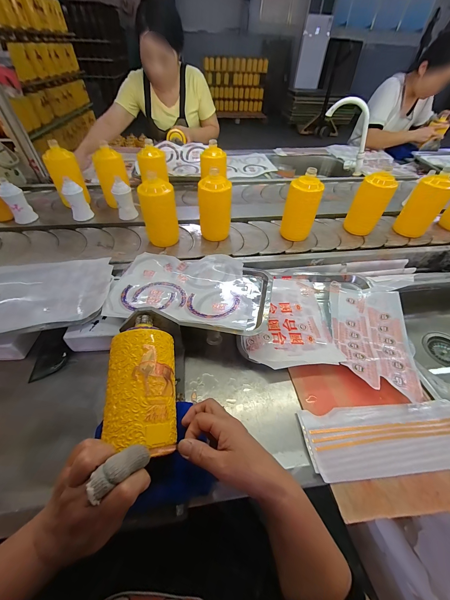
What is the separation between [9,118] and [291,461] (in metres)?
1.182

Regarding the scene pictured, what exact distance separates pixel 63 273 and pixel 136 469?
48.6cm

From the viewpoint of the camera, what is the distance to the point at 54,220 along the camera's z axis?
0.765 meters

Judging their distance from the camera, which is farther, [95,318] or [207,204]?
[207,204]

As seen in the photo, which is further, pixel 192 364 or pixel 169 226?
pixel 169 226

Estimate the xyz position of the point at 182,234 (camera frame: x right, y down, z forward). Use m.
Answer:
(-0.130, -0.199, 0.711)

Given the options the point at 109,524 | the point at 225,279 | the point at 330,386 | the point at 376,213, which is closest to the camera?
the point at 109,524

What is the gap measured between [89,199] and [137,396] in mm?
768

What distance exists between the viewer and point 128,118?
1.125m

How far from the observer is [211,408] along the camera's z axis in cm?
32.1

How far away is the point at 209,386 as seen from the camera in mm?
417

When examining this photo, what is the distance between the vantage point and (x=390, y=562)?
55.5 centimetres

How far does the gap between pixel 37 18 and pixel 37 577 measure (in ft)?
7.243

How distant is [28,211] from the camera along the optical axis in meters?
0.674

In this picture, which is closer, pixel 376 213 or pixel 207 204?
pixel 207 204

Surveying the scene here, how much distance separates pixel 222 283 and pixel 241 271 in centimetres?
5.5

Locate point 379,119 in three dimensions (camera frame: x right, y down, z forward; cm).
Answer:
(86.1, -100.7, 131.1)

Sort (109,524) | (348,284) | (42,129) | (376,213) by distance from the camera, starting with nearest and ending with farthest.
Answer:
1. (109,524)
2. (348,284)
3. (376,213)
4. (42,129)

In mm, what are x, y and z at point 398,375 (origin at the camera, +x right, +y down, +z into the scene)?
(309, 134, 418)

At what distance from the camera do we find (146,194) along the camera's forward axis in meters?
0.577

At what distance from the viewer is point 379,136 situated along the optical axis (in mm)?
1319

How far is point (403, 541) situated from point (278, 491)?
69.3 cm

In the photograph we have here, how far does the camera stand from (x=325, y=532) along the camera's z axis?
0.243 metres
